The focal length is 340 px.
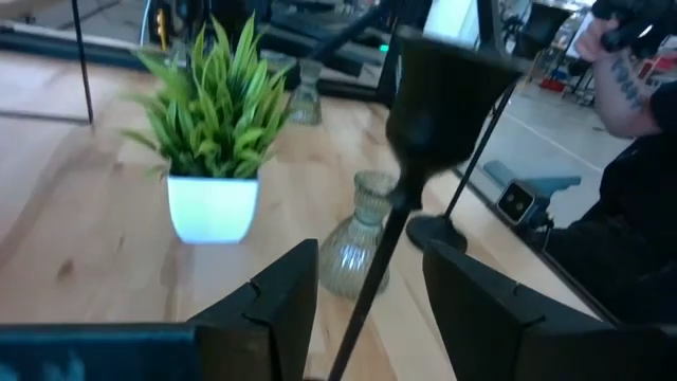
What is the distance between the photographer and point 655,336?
0.036 meters

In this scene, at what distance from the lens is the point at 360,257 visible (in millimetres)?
266

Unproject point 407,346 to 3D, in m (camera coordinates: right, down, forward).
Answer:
(0.048, 0.110, 0.245)

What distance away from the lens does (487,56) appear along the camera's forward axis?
7.2cm

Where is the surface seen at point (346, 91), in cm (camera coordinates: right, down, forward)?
(1.0, -21.1, 70.9)

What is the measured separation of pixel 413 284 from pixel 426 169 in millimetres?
228

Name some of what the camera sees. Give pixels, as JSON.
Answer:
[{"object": "person", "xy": [635, 159]}]

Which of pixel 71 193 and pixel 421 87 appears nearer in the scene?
pixel 421 87

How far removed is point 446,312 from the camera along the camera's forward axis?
0.089 meters

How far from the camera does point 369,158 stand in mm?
480

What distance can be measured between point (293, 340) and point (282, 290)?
0.012m

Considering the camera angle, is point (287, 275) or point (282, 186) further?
point (282, 186)

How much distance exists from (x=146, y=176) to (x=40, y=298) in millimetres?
135

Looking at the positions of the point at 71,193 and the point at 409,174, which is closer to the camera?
the point at 409,174

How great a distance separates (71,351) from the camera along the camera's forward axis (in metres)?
0.036

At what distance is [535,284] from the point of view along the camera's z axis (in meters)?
0.335

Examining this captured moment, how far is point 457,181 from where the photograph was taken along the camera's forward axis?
0.462 meters

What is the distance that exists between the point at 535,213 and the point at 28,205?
0.491 m
